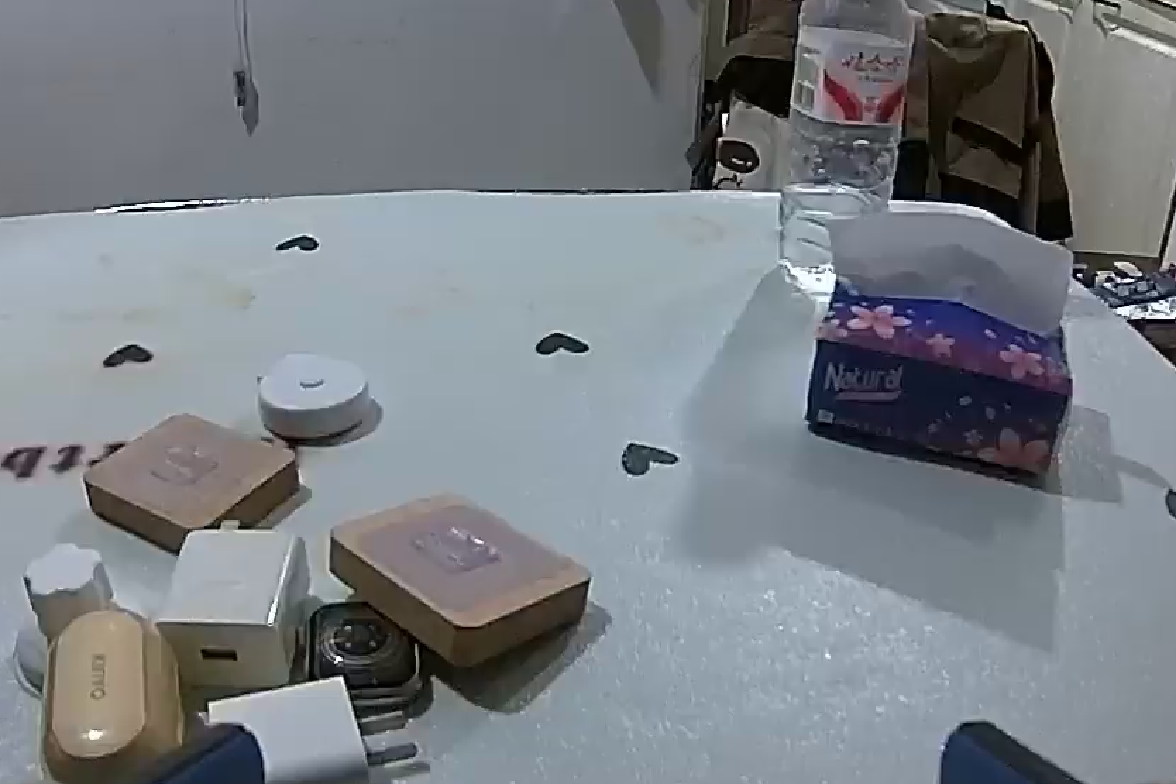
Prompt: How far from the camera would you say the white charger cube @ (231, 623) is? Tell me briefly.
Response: 0.305 m from the camera.

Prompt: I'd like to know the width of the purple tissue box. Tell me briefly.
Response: Something like 0.067 m.

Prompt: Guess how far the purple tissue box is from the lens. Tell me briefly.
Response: 0.436 m.

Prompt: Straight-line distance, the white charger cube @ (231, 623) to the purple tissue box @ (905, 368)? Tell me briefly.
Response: Somewhere around 0.289 m.

